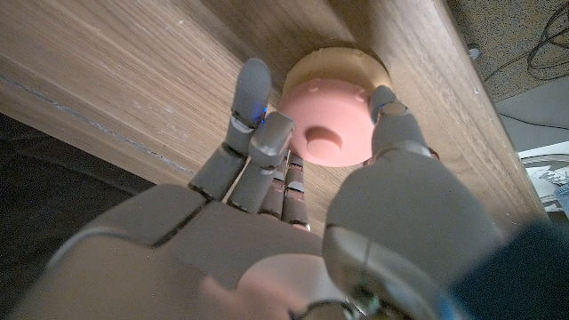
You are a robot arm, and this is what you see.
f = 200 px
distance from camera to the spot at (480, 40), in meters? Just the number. 0.835
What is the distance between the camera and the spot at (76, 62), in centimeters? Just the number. 23.8
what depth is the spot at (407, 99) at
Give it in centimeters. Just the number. 16.0
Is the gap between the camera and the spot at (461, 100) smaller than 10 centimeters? No.
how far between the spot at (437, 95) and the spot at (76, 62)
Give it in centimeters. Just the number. 38.3
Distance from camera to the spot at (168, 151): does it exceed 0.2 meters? Yes.
